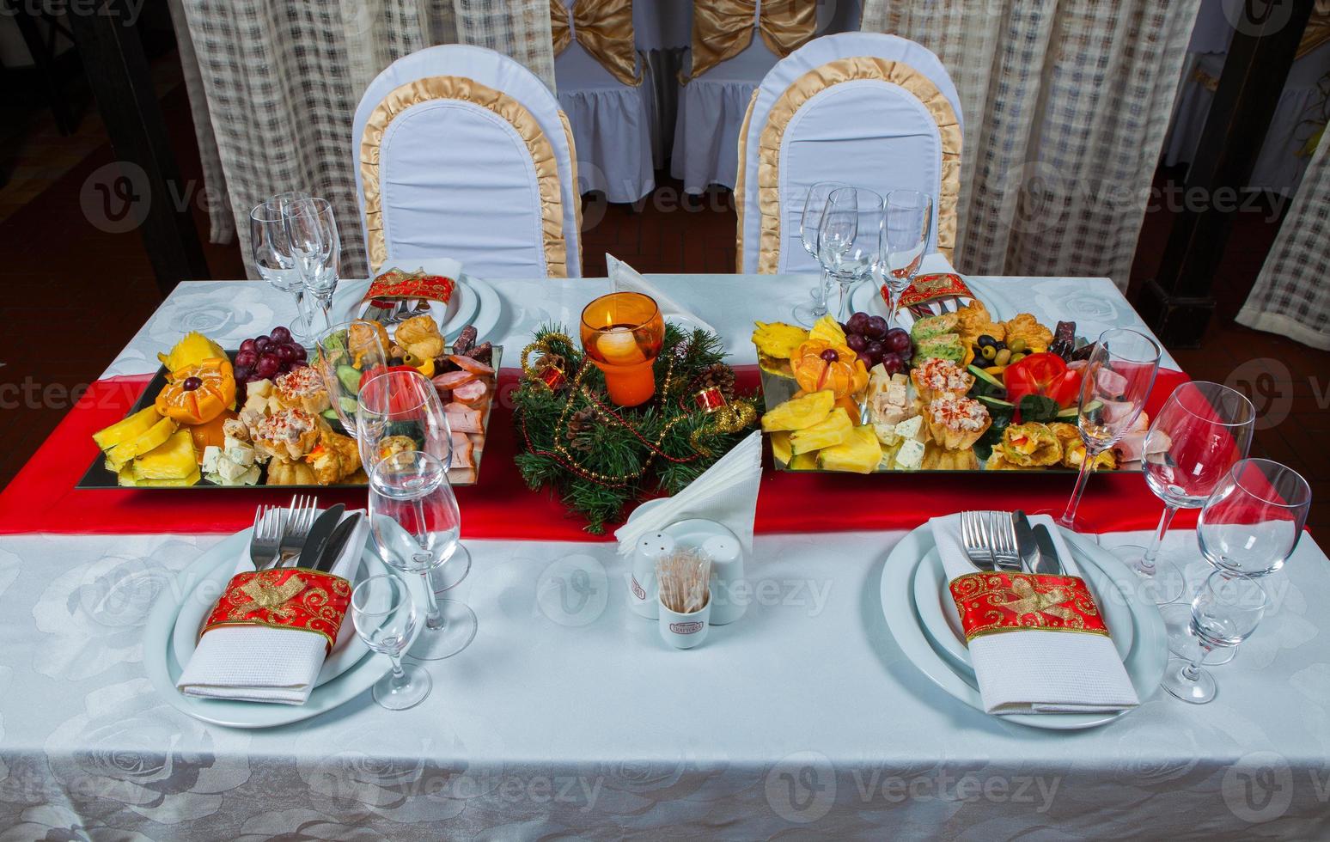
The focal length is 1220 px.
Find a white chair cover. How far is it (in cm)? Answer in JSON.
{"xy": [844, 136], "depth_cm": 181.7}
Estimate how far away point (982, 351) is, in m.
1.442
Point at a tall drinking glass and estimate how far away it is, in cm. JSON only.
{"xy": [420, 541], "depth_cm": 117.1}
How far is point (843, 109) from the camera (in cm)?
180.3
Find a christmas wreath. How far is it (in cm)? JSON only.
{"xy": [623, 436], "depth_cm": 131.7}
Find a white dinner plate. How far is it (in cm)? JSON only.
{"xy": [965, 684], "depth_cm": 111.9}
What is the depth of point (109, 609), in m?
1.211
